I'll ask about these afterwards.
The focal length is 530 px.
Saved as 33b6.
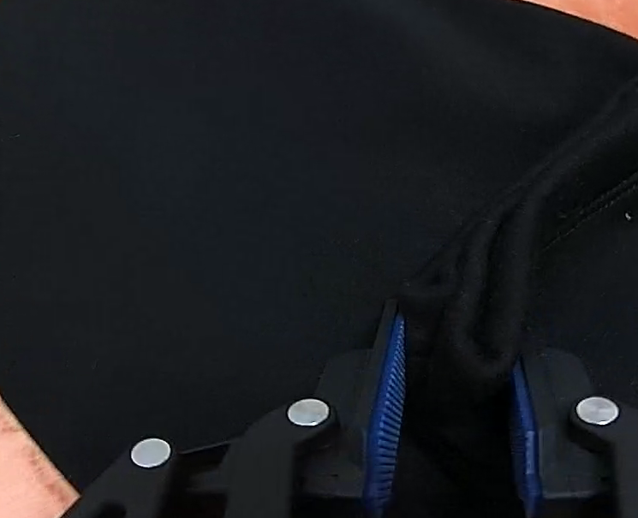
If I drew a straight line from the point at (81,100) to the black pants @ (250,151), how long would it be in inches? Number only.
2.9
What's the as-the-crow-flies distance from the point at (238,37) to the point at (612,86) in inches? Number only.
4.9
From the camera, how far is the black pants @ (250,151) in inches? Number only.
6.0
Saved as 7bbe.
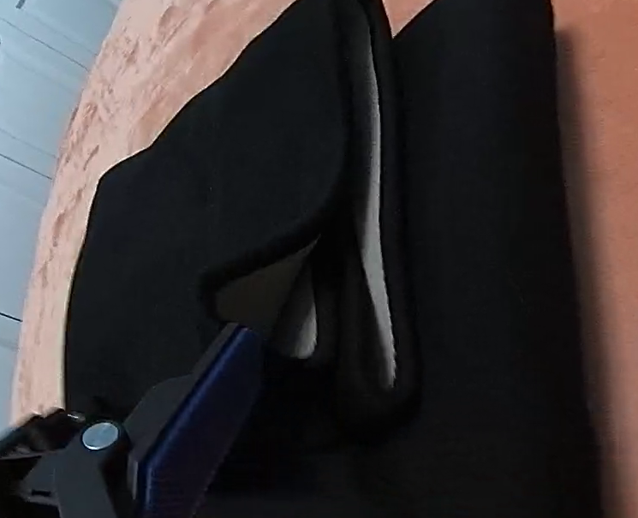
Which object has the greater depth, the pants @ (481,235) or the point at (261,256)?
point at (261,256)
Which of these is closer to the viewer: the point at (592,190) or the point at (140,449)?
point at (140,449)
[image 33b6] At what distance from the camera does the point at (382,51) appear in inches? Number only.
6.1
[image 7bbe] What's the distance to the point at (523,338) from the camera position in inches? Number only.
4.6
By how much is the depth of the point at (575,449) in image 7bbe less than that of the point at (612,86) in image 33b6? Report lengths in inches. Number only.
1.0
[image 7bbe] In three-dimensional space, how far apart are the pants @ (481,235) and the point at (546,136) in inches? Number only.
1.4
